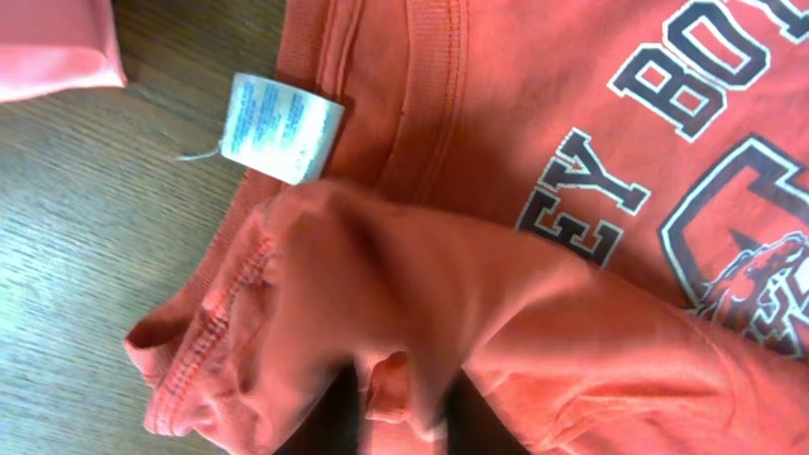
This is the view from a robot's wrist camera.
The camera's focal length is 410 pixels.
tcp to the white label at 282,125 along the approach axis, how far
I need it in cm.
7.3 centimetres from the fingertips.

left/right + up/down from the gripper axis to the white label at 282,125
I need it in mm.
Move the gripper 42 millimetres left and 41 millimetres up.

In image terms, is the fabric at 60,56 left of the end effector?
Yes

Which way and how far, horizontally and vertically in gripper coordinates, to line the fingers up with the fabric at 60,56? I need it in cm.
In the tool frame, pointing the fingers straight at the fabric at 60,56 calls for a shift of 9.4 centimetres left and 6.6 centimetres up.

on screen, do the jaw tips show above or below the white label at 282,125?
The jaw tips appear below the white label at 282,125 in the image.

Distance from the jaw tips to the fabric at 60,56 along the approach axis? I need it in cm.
5.0 centimetres forward.

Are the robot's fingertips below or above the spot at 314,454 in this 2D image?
The robot's fingertips appear above the spot at 314,454 in the 2D image.

